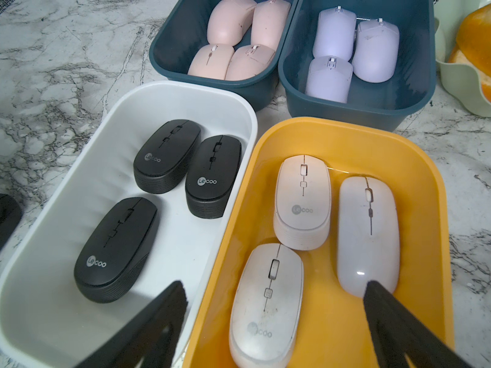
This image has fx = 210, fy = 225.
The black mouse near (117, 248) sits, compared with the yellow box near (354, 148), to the left in the photo.
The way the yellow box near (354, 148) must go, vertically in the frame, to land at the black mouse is down.
